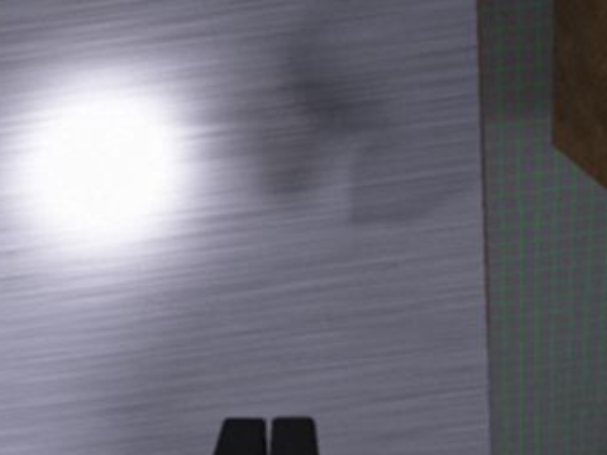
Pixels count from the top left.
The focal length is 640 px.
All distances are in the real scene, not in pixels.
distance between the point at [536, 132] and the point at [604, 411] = 629 millimeters
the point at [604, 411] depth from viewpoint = 1308 millimeters
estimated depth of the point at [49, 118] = 202 millimeters
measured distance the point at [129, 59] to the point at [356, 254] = 97 millimeters
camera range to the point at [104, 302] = 230 millimeters
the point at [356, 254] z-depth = 222 millimeters
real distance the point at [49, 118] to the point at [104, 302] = 67 millimeters
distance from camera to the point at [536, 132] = 1065 millimeters
